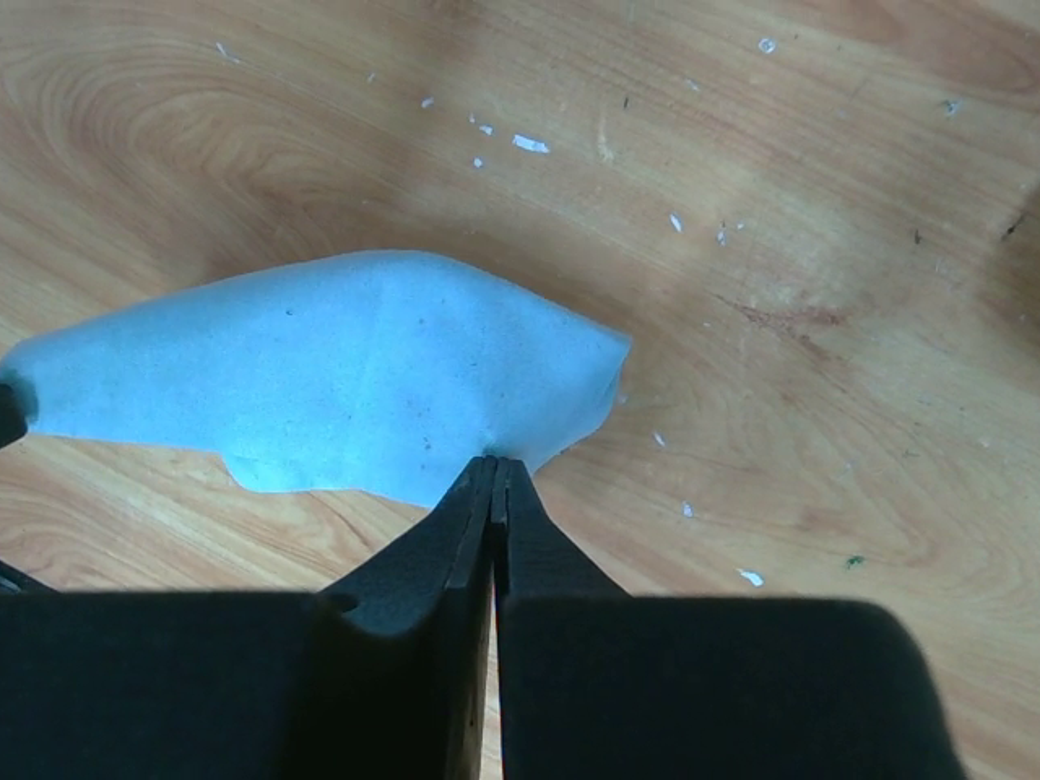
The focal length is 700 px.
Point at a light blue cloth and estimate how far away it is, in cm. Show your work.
Position in the image: (351, 369)
Opposite edges: (23, 343), (615, 396)
Size in the image = sqrt((615 - 23)^2 + (396 - 343)^2) = 594 px
True size: about 12.2 cm
Depth = focal length * true size / size in the image = 700 * 12.2 / 594 = 14.4 cm
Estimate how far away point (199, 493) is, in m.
0.219
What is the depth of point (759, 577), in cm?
18.6
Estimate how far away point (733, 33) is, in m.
0.145
